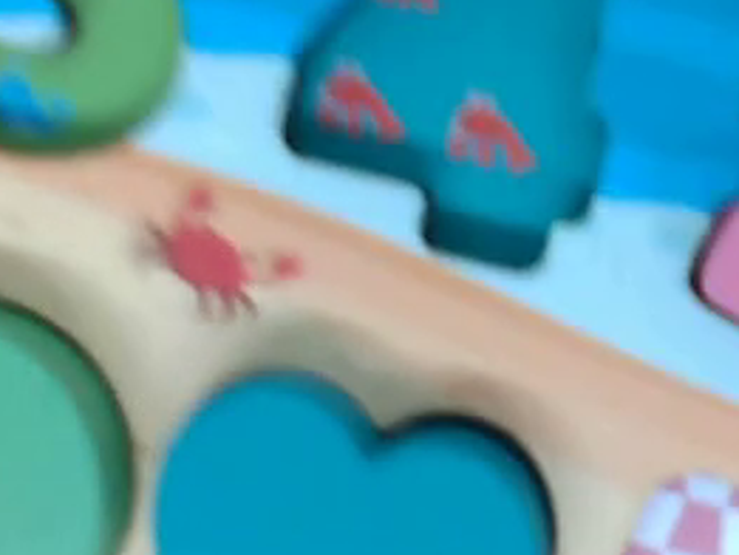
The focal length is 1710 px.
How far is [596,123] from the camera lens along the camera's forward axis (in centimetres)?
10.5

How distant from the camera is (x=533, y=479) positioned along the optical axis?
0.106 metres

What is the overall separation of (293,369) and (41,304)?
0.016 metres

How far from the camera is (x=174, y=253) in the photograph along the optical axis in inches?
4.27

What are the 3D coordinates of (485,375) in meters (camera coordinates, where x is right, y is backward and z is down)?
(0.007, -0.107, 0.006)

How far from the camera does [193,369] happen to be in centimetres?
10.9

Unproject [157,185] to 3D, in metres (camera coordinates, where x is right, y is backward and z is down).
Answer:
(-0.013, -0.108, -0.006)

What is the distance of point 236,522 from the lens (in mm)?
106

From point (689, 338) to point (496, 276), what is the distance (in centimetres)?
1.3

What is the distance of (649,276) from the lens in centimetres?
10.5

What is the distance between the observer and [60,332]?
110mm

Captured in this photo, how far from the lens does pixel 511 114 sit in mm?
106

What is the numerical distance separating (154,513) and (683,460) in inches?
1.29

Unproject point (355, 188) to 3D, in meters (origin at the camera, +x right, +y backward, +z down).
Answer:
(-0.001, -0.106, -0.006)

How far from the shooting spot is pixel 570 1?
0.104 m

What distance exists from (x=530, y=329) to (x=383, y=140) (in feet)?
0.050
